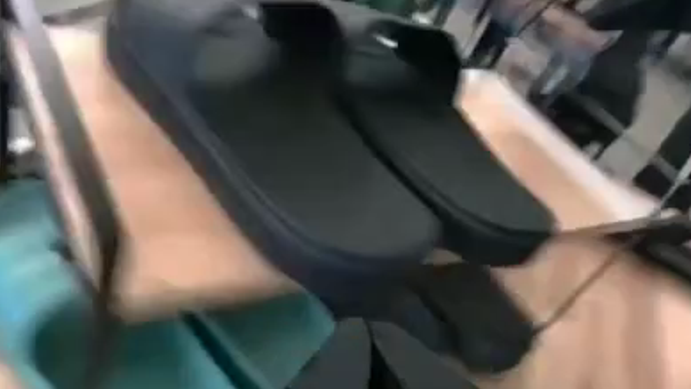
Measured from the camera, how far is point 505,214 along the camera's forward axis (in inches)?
11.14

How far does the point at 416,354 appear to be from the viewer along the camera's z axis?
0.086 meters

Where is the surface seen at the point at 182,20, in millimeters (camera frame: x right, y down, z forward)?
(-80, -85, 287)

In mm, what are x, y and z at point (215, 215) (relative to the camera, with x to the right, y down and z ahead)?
(-59, 10, 259)

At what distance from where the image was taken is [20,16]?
0.953ft

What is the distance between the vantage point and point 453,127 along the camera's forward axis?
33.1 centimetres

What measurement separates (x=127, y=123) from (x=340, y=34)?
11.6 cm

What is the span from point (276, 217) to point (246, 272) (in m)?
0.027

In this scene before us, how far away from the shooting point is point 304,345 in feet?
1.173

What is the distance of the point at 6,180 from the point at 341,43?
247mm

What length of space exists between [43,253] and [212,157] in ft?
0.425

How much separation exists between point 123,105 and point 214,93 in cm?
5.6

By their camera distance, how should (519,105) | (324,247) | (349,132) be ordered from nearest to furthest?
(324,247) < (349,132) < (519,105)

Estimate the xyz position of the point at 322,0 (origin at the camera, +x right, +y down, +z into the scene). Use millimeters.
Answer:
(-12, -98, 305)

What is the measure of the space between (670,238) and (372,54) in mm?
537

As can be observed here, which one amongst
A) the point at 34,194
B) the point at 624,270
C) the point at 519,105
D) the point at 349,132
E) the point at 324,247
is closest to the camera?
the point at 324,247

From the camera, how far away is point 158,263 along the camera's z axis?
0.228 metres

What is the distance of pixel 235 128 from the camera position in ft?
0.865

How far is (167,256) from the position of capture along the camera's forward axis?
0.762 ft

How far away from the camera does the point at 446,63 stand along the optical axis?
353 mm

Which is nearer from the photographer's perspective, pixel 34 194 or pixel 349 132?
pixel 349 132

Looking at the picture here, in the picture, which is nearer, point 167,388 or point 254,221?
point 254,221

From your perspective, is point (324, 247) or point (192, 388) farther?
point (192, 388)
